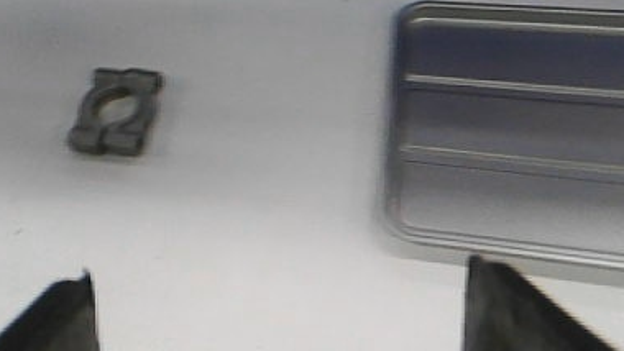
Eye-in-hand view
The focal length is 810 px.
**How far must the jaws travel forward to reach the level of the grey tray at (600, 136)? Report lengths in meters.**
About 0.279 meters

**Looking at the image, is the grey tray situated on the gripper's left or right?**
Right

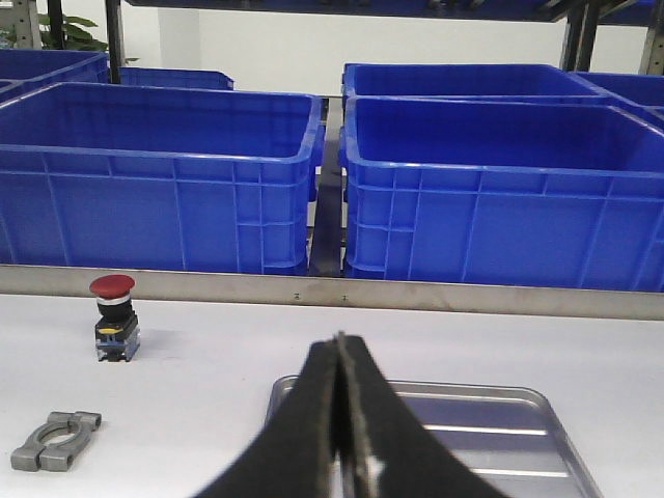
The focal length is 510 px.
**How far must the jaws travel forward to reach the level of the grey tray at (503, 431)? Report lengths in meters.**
About 0.232 meters

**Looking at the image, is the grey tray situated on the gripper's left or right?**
Right

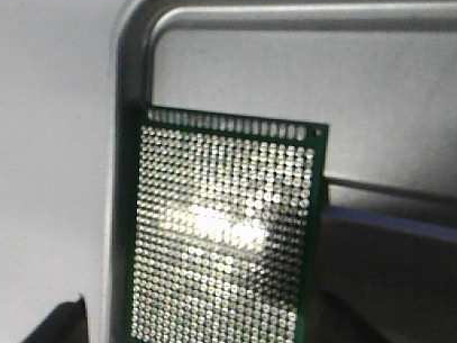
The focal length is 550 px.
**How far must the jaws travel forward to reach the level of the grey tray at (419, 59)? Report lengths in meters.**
About 0.024 meters

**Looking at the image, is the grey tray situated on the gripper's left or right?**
Right

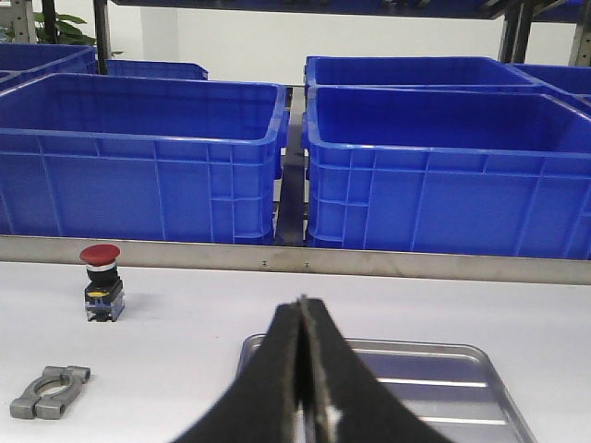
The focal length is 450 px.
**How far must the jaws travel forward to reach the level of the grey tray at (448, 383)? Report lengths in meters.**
About 0.232 meters

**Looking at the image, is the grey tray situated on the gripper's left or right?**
Right

